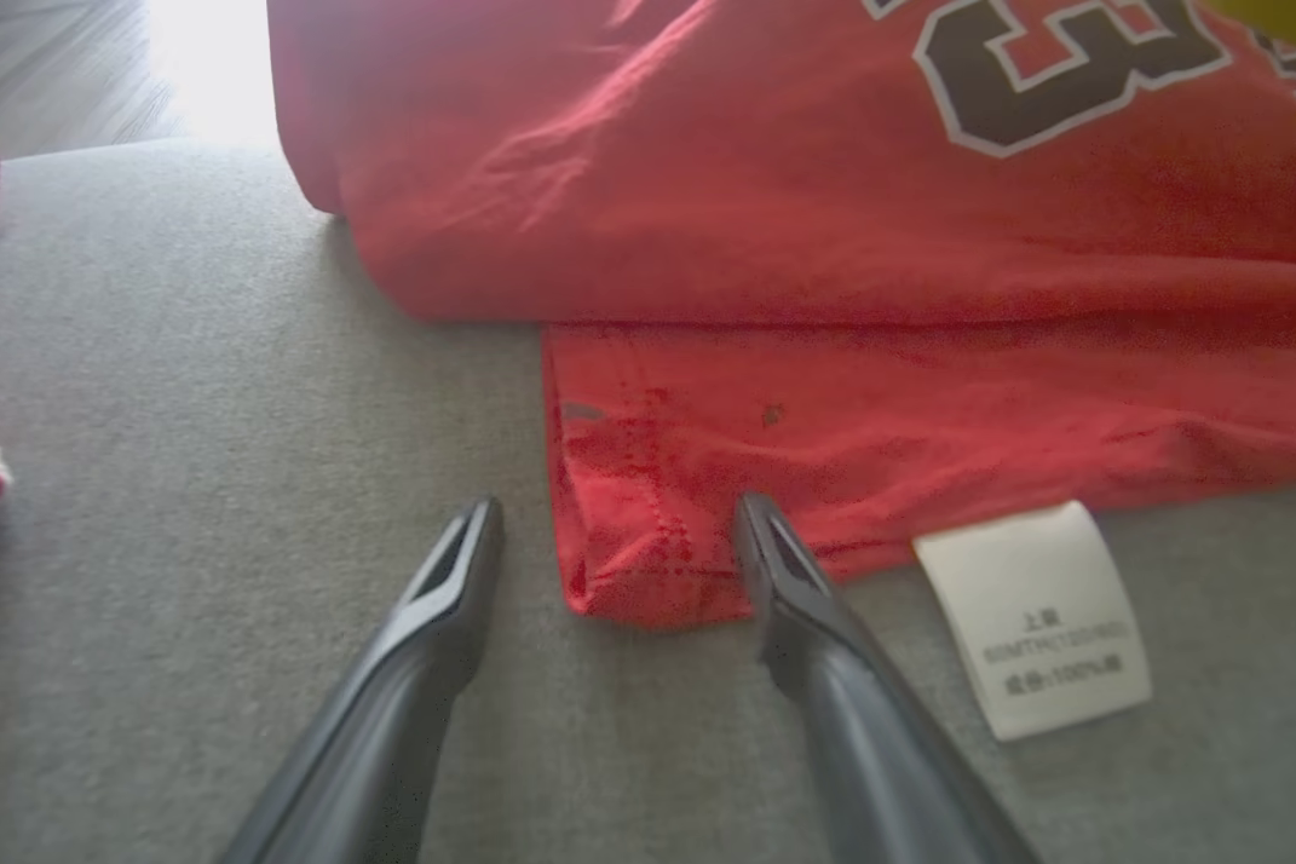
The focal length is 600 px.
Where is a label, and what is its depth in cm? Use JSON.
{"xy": [1031, 618], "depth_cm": 8.8}
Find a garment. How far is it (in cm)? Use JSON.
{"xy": [807, 243], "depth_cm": 12.6}
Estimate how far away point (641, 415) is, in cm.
11.1
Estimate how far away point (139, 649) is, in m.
0.093
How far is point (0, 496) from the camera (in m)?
0.103
